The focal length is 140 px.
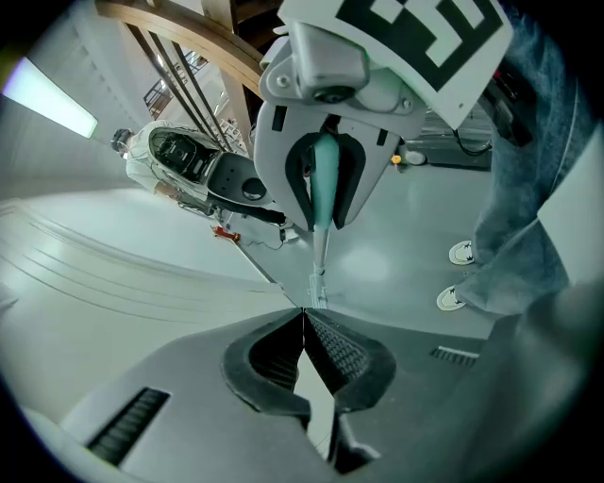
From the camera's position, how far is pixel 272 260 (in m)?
1.698

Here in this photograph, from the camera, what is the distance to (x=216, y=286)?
863 millimetres

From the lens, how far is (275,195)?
0.106 metres

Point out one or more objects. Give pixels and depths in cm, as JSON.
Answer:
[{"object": "teal grip", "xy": [323, 184], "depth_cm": 10.8}]

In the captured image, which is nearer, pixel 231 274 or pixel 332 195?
pixel 332 195

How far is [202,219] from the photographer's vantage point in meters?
3.115

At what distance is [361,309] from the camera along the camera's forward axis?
878 millimetres

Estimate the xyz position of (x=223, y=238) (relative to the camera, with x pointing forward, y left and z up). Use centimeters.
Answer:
(239.3, 143.7, 4.5)

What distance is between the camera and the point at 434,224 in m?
0.721

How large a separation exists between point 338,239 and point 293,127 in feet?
3.839

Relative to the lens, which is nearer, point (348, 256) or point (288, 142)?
point (288, 142)

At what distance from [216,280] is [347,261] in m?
0.993

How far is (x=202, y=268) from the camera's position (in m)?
1.225

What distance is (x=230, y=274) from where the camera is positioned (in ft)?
4.391

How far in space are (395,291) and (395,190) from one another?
757 mm

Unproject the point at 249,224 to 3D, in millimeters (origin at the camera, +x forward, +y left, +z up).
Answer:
(2437, 938, 297)

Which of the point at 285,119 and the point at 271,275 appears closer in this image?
the point at 285,119

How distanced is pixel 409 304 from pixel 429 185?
83.6 centimetres
